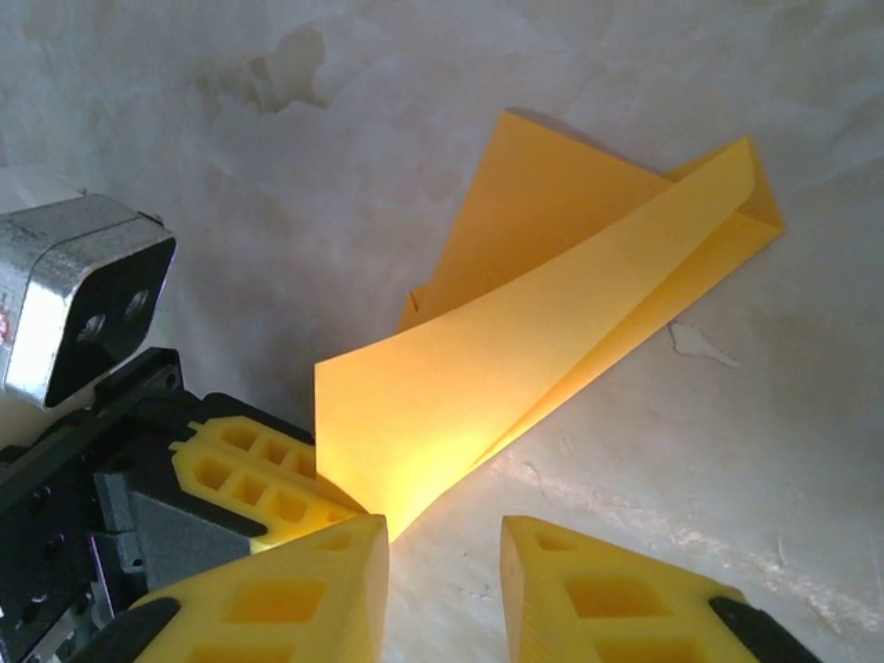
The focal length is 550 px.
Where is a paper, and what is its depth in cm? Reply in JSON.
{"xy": [578, 249], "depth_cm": 12.0}
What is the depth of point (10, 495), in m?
0.126
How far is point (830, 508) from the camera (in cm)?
11.2
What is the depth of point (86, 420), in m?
0.158
